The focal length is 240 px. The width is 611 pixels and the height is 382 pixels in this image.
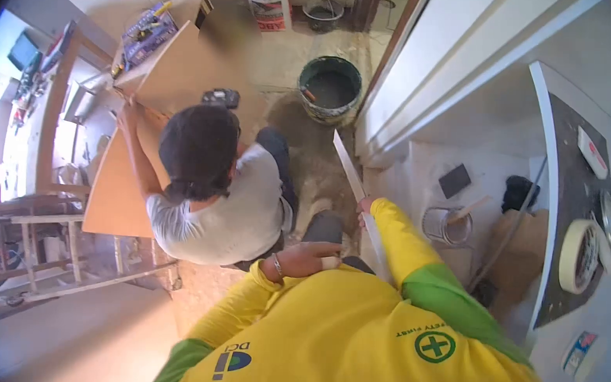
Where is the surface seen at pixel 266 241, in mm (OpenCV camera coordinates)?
(-132, 167, 790)

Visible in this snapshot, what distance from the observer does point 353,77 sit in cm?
117.4

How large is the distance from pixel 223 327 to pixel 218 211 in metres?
0.298

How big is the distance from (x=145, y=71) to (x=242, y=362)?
3.327 ft

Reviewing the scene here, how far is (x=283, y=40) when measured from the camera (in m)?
1.520

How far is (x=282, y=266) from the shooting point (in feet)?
1.353

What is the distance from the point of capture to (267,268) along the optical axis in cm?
40.7

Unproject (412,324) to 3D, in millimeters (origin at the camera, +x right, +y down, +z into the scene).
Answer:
(108, 138, 203)

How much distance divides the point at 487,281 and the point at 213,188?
82.6 cm

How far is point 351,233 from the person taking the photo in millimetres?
1337

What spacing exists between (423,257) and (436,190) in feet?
1.042

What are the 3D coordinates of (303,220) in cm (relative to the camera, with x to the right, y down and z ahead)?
(-0.9, 16.3, 131.9)

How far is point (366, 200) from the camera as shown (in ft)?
2.064

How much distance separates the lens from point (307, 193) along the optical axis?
133.9 centimetres

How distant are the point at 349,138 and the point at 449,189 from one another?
819 millimetres

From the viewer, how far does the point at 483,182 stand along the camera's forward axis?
634 millimetres

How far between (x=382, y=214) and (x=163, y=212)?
60.3 centimetres

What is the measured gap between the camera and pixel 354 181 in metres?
0.728
